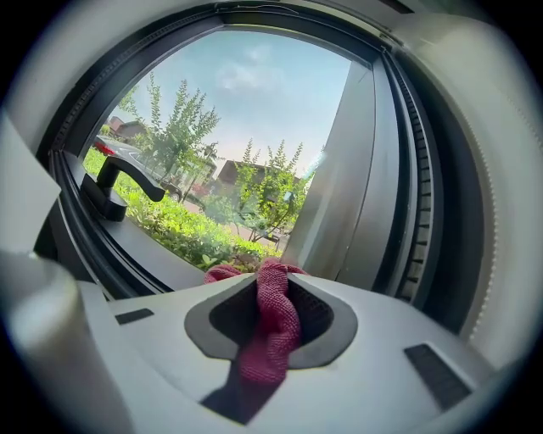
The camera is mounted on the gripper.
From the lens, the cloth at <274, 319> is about 7.3 cm away.
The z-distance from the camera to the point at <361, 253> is 11.9 cm.
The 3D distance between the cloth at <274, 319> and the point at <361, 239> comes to 12.1 cm.
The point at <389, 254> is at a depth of 8.8 cm.
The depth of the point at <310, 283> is 8.0 cm.
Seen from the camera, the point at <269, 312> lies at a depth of 7.5 cm.
